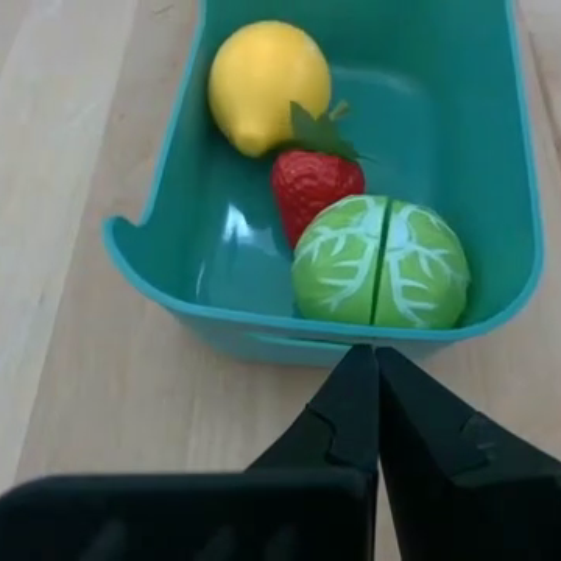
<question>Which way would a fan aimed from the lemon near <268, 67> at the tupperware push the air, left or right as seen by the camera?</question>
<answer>right</answer>
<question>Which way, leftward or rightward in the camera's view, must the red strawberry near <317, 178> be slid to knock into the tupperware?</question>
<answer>rightward</answer>
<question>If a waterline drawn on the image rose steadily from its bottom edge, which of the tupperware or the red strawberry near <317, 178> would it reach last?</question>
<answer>the tupperware</answer>
